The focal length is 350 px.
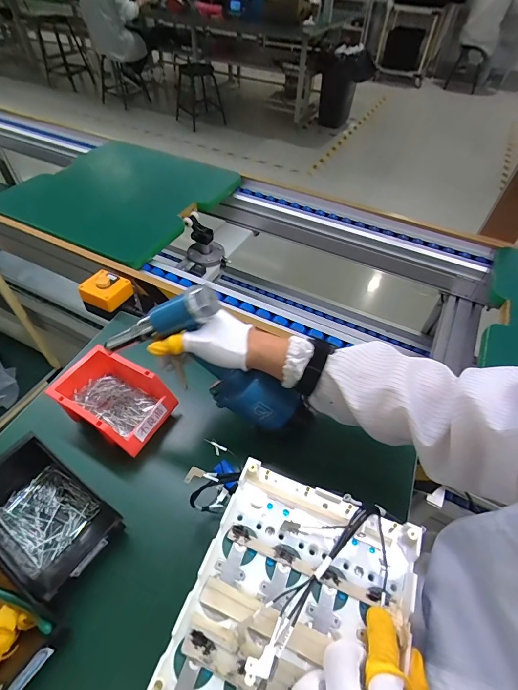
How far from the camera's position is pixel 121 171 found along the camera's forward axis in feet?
3.860

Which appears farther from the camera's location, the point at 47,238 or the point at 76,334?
the point at 76,334

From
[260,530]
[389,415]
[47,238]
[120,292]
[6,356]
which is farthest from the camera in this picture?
[6,356]

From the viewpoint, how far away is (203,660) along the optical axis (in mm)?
269

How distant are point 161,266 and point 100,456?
18.51 inches

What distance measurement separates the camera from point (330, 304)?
4.371ft

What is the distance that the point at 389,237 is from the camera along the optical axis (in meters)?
0.948

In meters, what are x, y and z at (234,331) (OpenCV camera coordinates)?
(-0.030, -0.017, 0.426)

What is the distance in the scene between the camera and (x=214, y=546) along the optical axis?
31.5cm

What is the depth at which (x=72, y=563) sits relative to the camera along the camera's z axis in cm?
45.0

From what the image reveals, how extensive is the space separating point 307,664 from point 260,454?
1.699 feet

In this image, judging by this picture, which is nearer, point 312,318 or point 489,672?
point 489,672

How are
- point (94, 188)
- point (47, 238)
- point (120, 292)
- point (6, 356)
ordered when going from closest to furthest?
point (120, 292) → point (47, 238) → point (94, 188) → point (6, 356)

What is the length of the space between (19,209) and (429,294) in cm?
125.0

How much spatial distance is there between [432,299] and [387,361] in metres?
0.749

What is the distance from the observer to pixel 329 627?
0.942 feet

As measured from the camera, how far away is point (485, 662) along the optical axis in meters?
0.287

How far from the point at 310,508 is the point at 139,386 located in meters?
0.350

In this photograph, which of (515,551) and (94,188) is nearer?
(515,551)

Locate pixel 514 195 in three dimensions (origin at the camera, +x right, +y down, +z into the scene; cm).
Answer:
(58.9, -34.4, 80.7)

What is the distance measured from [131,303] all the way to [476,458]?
0.679 meters

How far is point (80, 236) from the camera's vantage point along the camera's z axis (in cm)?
118.5

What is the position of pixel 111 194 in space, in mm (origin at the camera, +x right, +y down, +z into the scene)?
(-512, -522, 1210)
